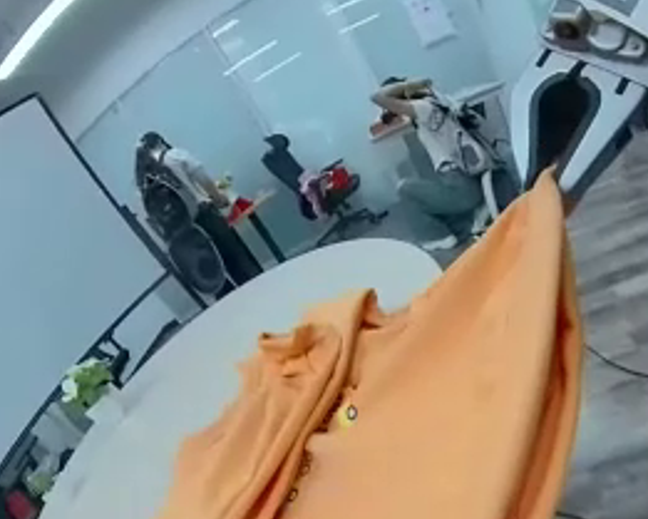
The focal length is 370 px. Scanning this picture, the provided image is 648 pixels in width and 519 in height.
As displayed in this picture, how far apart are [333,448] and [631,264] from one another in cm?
167.3

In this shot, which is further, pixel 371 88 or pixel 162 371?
pixel 371 88

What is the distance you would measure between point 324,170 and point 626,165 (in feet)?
8.318

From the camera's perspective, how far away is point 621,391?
852 millimetres

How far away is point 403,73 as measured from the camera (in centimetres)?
355.1

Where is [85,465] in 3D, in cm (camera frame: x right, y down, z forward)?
(-53.4, 37.8, 69.1)

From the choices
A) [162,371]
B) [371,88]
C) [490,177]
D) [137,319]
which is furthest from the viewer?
[137,319]

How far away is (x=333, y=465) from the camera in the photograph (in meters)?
0.268

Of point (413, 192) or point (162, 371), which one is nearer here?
point (162, 371)

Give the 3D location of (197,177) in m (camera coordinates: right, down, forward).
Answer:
(-0.778, -0.524, 2.505)

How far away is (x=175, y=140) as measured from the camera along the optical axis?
396.6 cm

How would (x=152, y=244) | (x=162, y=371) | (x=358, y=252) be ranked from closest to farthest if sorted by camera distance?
(x=358, y=252) < (x=162, y=371) < (x=152, y=244)

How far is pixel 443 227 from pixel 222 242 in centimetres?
145.6

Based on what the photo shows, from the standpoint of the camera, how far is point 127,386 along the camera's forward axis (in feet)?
3.123

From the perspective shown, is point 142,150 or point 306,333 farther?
point 142,150

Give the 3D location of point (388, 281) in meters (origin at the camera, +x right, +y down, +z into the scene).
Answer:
(0.091, 0.030, 0.547)

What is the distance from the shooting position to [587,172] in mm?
234

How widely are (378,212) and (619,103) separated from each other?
3784 millimetres

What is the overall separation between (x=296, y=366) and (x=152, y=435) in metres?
0.363

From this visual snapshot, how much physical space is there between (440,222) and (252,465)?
7.422 ft

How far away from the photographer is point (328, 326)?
0.425 m

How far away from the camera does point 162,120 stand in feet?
12.848

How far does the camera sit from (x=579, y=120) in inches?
10.60
